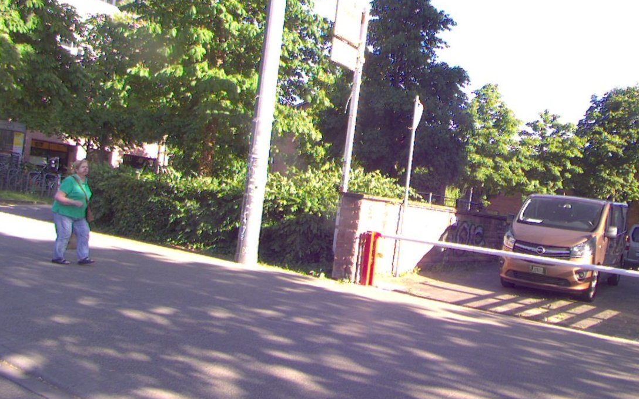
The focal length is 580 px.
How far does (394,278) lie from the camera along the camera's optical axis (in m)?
11.3

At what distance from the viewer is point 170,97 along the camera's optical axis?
47.7 feet

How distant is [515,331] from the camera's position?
7617 mm

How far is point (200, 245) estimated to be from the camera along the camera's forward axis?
43.9ft

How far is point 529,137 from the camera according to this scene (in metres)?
35.1

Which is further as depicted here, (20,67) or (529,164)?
(529,164)

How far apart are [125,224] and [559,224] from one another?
9.92 metres

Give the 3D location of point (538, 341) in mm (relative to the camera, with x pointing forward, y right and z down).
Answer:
(7031, 2792, 1745)

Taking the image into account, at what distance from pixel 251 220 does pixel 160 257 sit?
183cm

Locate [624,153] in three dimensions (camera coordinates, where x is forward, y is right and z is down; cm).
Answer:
(3192, 1782, -267)

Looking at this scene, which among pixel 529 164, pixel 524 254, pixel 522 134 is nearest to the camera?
pixel 524 254

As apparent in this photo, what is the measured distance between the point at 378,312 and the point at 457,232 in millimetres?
5997

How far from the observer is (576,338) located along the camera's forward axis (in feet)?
24.5

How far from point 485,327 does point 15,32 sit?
65.1 feet

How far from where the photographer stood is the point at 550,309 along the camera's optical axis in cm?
952

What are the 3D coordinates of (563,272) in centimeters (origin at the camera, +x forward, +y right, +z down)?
(1001, 443, 128)

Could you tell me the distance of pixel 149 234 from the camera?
14.1 m

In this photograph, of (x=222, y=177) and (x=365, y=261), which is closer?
(x=365, y=261)

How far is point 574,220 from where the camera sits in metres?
13.0

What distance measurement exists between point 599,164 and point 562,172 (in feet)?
7.33

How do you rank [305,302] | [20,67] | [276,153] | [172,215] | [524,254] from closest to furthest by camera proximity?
[305,302] < [524,254] < [172,215] < [276,153] < [20,67]

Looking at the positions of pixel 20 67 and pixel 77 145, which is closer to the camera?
pixel 20 67

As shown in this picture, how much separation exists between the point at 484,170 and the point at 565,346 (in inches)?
1033
